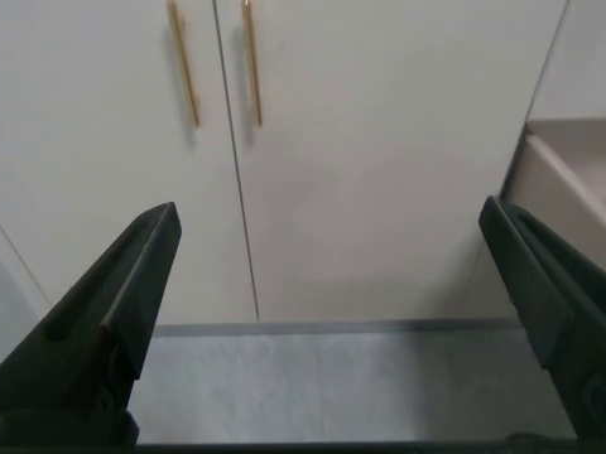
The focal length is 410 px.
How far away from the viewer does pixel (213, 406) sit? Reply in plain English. Pixel (213, 406) has a depth from the camera of 79 cm.
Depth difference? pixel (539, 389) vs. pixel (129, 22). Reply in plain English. Behind pixel (129, 22), at a greater camera distance, sits pixel (539, 389), by 35 cm.
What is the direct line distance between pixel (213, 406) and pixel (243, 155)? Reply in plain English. Taking depth into account, pixel (213, 406) and pixel (243, 155) are 51 cm apart.
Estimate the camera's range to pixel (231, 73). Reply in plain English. From the lens, pixel (231, 73) is about 49 cm away.
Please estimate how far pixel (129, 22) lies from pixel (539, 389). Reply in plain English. The distance of pixel (129, 22) from pixel (539, 389) is about 93 cm.
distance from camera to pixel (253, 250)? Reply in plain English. From the lens, pixel (253, 250) is about 68 cm away.
